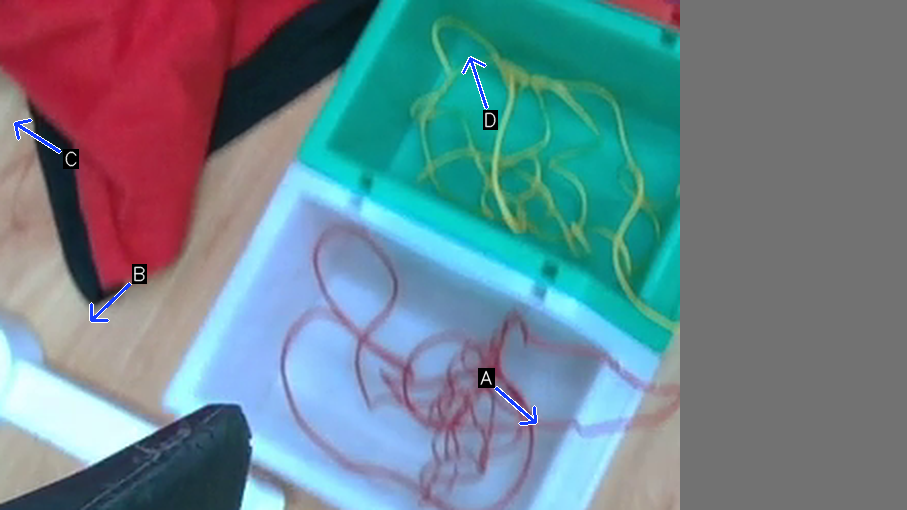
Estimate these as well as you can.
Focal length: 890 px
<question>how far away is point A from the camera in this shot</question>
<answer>413 millimetres</answer>
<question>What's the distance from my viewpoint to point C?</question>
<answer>544 millimetres</answer>
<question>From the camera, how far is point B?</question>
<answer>502 millimetres</answer>
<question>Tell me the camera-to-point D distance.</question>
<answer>462 millimetres</answer>
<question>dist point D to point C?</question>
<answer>262 millimetres</answer>
